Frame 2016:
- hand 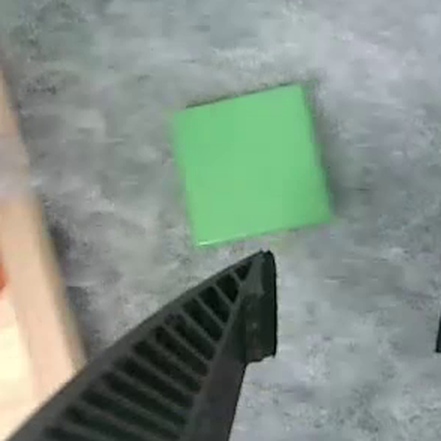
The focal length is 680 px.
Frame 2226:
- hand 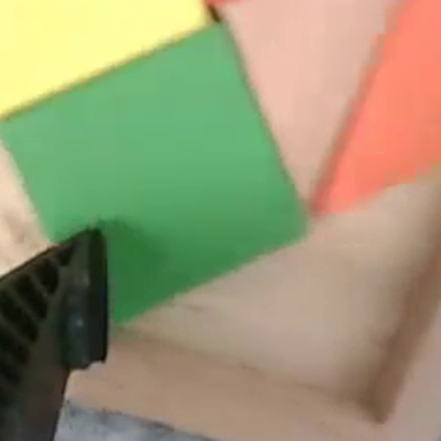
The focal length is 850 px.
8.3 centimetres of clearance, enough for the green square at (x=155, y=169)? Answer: yes
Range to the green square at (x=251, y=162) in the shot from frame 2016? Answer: 17.7 centimetres
